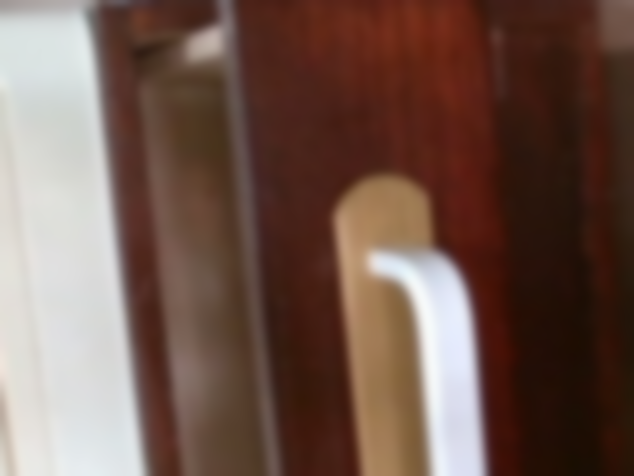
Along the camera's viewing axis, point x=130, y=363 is 13 inches out.
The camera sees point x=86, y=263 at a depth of 13 inches.
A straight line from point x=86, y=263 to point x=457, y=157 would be 5 inches long.
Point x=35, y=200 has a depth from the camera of 13 inches.
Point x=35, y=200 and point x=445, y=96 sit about 6 inches from each other.
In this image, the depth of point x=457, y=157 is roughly 11 inches.
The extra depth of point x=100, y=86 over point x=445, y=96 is 2 inches.
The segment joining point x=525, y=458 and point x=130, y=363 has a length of 7 inches.
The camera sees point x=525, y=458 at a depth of 16 inches.
